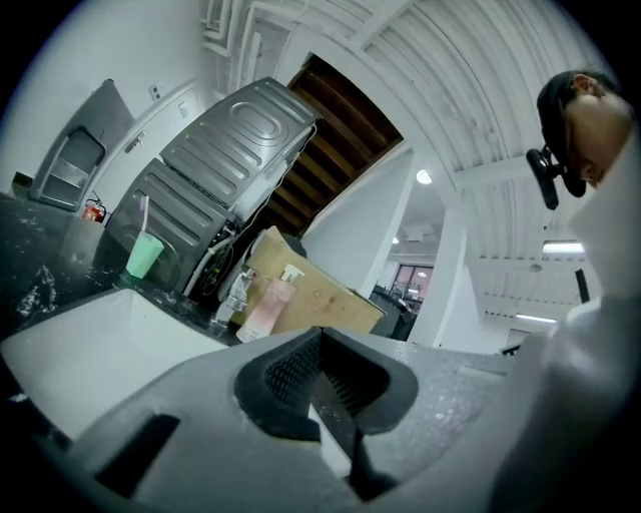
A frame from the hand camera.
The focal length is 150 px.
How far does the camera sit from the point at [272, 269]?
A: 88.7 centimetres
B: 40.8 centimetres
B
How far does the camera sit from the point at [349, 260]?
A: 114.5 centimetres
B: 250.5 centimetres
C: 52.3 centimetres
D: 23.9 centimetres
A
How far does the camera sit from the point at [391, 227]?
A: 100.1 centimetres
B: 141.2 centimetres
A
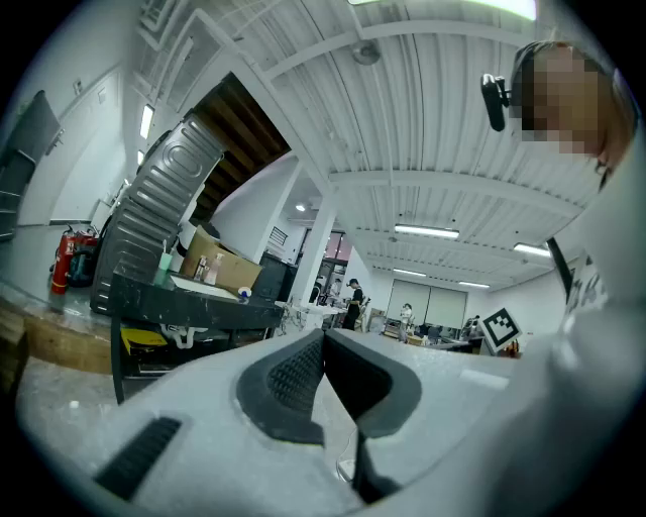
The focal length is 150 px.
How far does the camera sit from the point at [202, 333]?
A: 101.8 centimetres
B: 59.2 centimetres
A
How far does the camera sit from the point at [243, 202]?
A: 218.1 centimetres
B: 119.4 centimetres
A
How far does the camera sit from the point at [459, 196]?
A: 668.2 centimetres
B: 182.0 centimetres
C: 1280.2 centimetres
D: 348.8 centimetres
B
